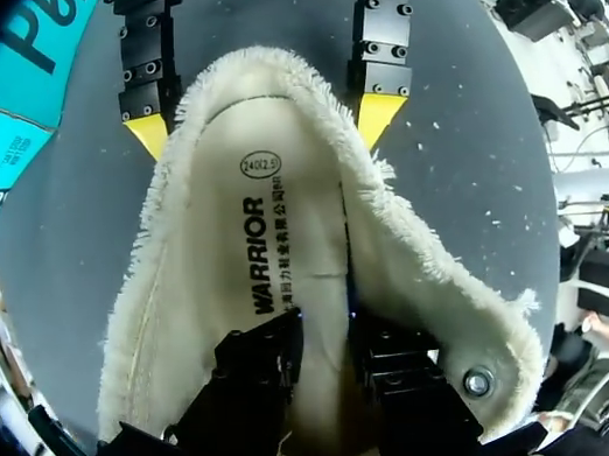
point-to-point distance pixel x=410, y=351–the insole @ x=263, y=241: 7 centimetres
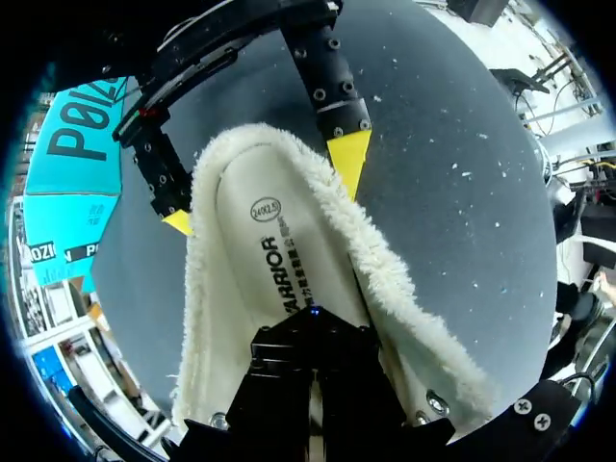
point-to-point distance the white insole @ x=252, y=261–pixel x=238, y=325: 4 centimetres
